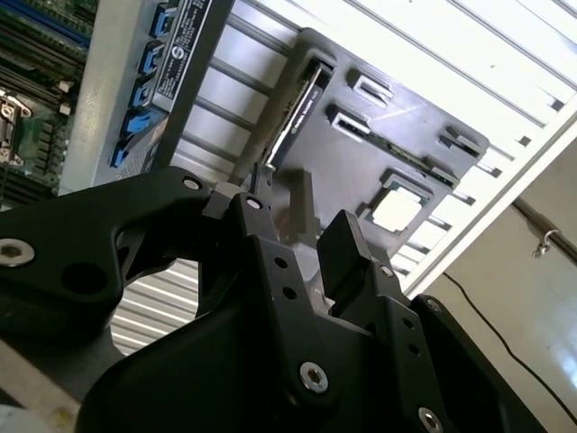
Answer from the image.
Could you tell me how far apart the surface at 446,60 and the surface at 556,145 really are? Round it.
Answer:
0.16 m
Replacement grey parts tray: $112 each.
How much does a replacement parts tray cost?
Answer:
A replacement tray costs $112.
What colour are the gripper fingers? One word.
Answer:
Black
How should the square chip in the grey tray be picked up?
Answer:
Grip it lightly by its edges and avoid touching the contacts.
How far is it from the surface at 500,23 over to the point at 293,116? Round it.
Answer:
0.21 m
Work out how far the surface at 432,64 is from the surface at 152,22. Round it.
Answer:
0.25 m
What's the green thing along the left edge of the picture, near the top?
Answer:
It's a circuit board with slots and components on it.
